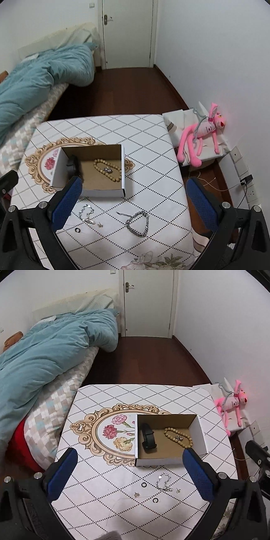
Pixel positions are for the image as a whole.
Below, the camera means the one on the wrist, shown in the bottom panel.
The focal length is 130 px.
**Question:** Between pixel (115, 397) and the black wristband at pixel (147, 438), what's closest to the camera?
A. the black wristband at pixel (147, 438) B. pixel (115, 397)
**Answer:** A. the black wristband at pixel (147, 438)

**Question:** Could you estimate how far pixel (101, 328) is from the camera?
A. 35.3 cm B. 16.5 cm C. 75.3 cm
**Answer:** C. 75.3 cm

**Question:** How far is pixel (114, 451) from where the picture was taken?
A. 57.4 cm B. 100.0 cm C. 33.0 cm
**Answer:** C. 33.0 cm

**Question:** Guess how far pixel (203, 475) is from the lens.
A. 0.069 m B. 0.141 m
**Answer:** A. 0.069 m

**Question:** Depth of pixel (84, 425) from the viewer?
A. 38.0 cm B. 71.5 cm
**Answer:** A. 38.0 cm

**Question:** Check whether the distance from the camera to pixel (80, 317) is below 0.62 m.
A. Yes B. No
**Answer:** B. No

